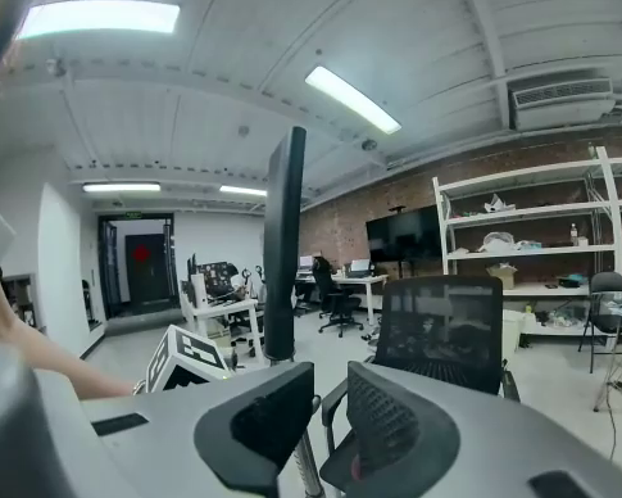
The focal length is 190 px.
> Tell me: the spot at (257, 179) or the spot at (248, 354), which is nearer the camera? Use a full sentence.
Comparing the spot at (257, 179) with the spot at (248, 354), the nearer to the camera is the spot at (248, 354).
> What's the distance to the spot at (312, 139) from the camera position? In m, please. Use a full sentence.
The spot at (312, 139) has a depth from the camera of 2.93m.
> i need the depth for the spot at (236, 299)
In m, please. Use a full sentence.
Along the camera's viewing axis, the spot at (236, 299) is 2.02m out.
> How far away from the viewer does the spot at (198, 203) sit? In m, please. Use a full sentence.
The spot at (198, 203) lies at roughly 4.88m from the camera.
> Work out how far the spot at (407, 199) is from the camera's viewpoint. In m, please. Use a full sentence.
Relative to the camera, the spot at (407, 199) sits at a depth of 3.20m.
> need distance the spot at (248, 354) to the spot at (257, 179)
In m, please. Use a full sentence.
The 3D distance between the spot at (248, 354) and the spot at (257, 179) comes to 3.48m.
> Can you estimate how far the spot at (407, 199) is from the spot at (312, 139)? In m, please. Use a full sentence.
The real-world distance between the spot at (312, 139) and the spot at (407, 199) is approximately 1.91m.
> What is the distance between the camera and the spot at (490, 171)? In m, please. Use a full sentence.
Along the camera's viewing axis, the spot at (490, 171) is 2.10m out.
